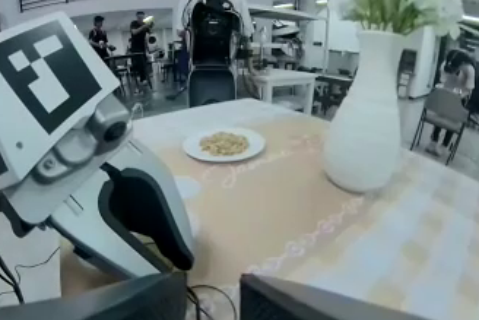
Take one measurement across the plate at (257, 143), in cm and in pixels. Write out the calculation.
Actual span: about 15.4 cm
Edge pixels: (183, 145), (265, 145)
Span in pixels = 265 - 183 = 82 px
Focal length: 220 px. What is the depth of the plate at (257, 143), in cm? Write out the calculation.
Distance from the camera = focal length * actual span / span in pixels = 220 * 15.4 / 82 = 41.3 cm
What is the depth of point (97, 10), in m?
4.18
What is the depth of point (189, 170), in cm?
34.8
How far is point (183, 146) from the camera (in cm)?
40.4
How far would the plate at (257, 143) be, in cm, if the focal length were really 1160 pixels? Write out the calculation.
Distance from the camera = focal length * actual span / span in pixels = 1160 * 15.4 / 82 = 217.9 cm
